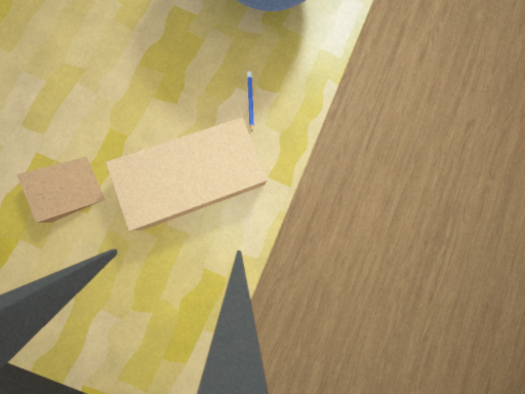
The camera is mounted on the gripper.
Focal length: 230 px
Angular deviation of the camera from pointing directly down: 8 deg
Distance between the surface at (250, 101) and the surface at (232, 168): 140 millimeters
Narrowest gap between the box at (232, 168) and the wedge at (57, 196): 39 millimeters
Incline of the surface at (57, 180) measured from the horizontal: 18 deg
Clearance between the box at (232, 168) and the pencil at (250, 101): 13 millimeters
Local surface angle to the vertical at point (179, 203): 90 deg
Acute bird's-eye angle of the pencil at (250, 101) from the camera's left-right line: 87 deg
